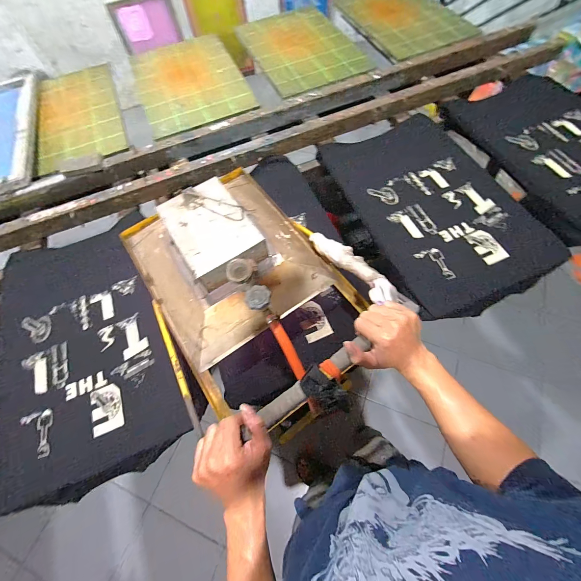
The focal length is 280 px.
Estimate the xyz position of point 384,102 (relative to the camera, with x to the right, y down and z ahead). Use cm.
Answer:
(31.2, -62.0, 91.5)

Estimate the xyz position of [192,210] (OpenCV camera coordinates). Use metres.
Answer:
(-0.201, -0.164, 0.572)

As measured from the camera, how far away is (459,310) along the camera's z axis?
2.254 ft

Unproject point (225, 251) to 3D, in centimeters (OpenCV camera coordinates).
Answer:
(-12.1, -7.4, 52.4)

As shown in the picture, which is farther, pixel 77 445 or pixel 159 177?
pixel 159 177

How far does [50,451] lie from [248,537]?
1.622 ft

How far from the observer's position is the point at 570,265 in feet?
4.919

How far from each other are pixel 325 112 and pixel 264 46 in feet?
1.688

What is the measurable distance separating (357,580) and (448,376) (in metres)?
0.271

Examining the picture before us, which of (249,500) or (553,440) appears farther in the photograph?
(553,440)

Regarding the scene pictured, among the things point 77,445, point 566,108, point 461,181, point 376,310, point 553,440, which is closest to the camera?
point 376,310

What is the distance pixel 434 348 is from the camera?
1826 mm

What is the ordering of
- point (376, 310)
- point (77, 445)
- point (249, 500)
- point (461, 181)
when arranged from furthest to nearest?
1. point (461, 181)
2. point (77, 445)
3. point (376, 310)
4. point (249, 500)

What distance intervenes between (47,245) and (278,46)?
1.202 meters

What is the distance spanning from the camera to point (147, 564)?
1.237m

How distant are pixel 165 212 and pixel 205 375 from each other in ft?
1.117

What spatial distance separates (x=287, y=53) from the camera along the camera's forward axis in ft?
3.856

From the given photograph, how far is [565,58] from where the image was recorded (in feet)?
4.551

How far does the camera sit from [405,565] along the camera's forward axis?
23.9 centimetres

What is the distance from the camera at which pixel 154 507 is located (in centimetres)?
127.6

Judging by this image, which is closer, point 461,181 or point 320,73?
point 461,181

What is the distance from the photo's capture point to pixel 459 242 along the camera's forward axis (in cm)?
72.0

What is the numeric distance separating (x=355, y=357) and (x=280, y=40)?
4.743ft
